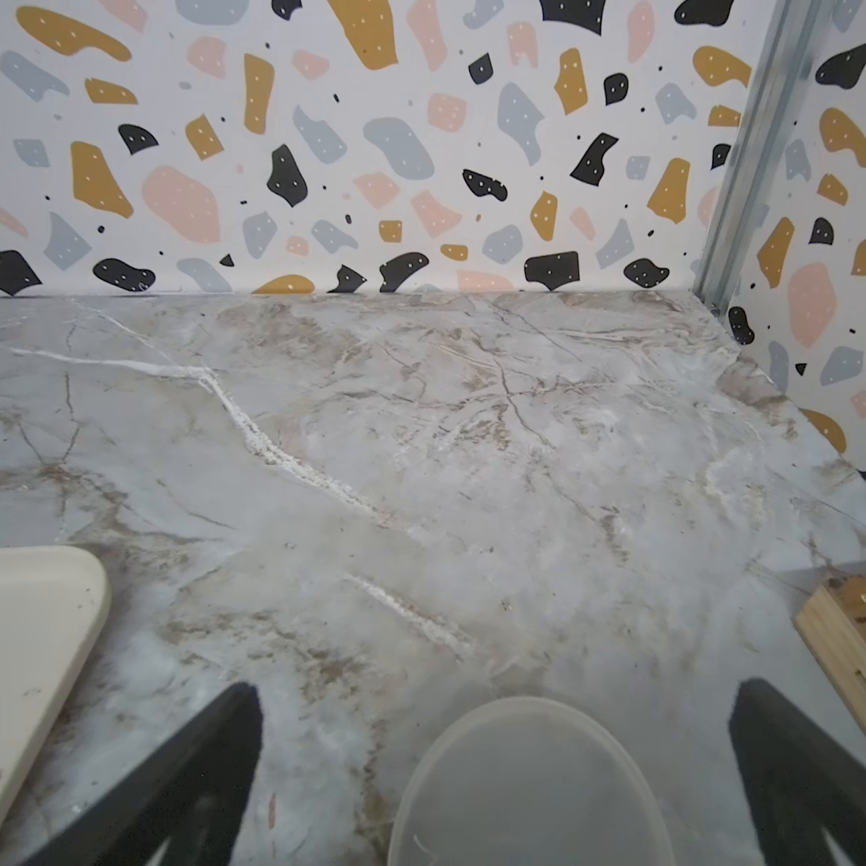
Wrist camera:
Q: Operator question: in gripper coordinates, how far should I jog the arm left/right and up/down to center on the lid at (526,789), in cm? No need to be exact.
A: 1 cm right, 9 cm down
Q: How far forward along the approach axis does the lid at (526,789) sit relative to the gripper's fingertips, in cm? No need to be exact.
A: 3 cm
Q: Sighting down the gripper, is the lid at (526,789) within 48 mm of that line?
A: no
